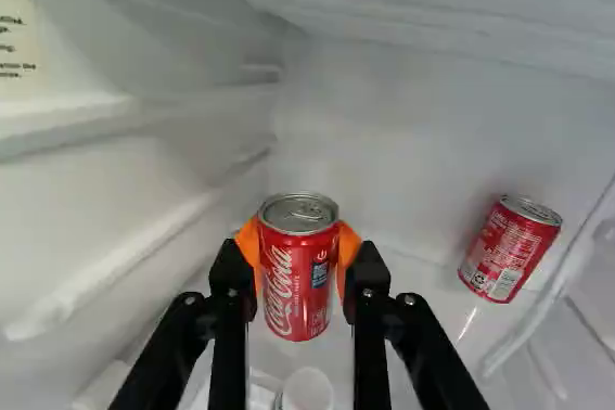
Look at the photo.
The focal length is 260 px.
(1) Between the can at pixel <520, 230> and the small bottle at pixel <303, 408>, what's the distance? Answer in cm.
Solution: 24.2
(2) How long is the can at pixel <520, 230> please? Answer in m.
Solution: 0.110
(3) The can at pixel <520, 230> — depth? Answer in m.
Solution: 0.239
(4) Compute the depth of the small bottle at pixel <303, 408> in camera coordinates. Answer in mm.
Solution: 194
